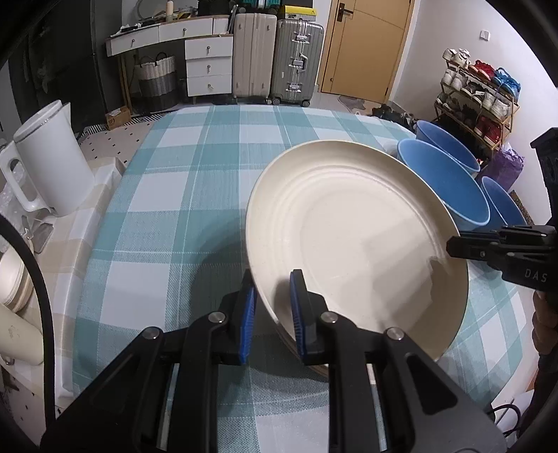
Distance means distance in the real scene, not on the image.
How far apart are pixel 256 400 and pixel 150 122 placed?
6.746 feet

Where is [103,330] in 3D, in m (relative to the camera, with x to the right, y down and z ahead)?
(-0.183, 0.113, 0.151)

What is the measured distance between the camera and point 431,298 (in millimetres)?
153

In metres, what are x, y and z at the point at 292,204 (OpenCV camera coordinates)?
(0.010, -0.017, 0.171)

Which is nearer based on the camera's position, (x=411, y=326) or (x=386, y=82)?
(x=411, y=326)

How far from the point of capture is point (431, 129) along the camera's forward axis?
39.7 centimetres

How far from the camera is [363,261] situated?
0.168m

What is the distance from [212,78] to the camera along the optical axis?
154.4 centimetres

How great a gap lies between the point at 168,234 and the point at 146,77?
79.47 inches

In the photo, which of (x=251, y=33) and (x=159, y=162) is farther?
(x=251, y=33)

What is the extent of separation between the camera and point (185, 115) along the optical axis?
43.6 centimetres

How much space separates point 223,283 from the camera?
0.684 ft

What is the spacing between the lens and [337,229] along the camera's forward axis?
17.5 centimetres

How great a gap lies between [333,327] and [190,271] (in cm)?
17.8

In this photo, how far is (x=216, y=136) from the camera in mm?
384

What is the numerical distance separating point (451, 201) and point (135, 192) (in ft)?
1.793

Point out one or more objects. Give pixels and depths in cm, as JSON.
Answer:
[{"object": "cream plate", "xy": [353, 242], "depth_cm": 17.3}]

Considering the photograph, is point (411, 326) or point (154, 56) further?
point (154, 56)
